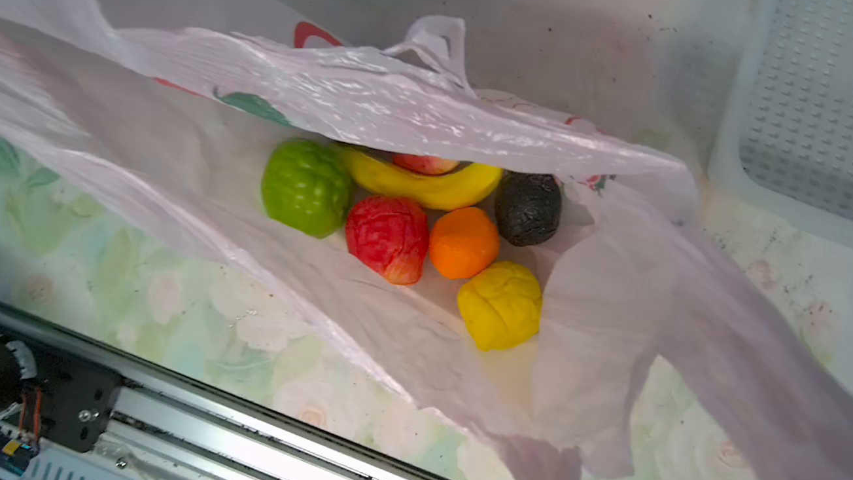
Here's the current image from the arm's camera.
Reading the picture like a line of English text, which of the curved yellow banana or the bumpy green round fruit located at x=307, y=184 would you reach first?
the bumpy green round fruit
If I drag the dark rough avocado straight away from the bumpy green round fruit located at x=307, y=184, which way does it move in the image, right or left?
right
